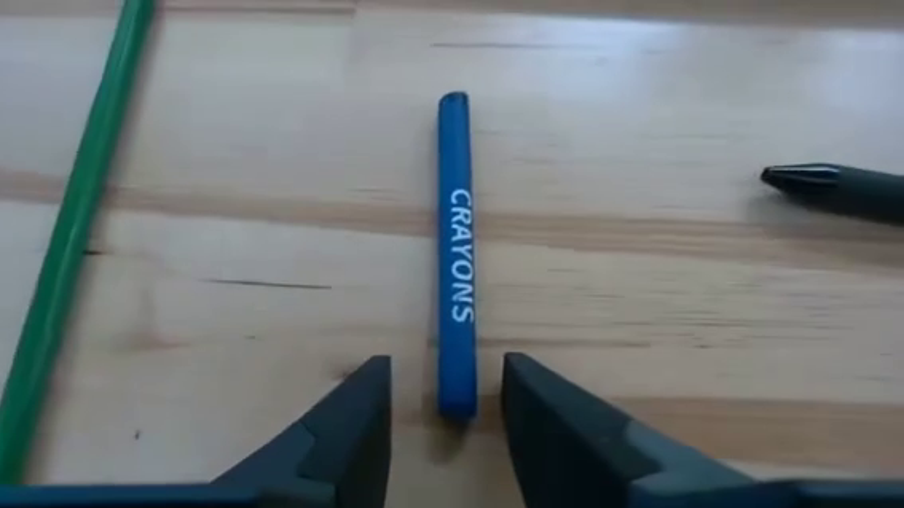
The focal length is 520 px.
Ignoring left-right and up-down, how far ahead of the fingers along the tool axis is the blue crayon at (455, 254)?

Roughly 0.4 inches.

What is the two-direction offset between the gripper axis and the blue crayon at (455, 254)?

Left 0.0 inches and up 0.9 inches.

